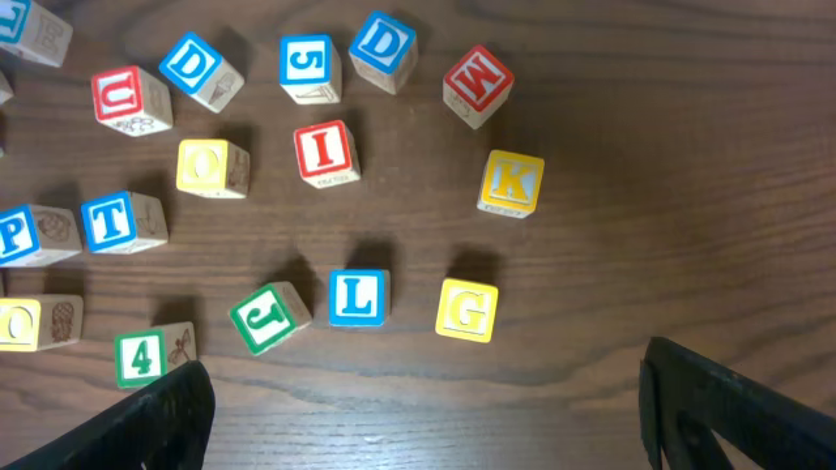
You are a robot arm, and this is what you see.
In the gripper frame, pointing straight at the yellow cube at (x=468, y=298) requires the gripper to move down.
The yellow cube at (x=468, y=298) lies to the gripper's right.
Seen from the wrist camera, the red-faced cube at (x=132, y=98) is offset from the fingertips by 0.170 m left.
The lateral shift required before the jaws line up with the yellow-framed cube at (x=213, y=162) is 0.117 m left.
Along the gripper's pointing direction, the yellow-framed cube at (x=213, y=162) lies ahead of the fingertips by 0.167 m.
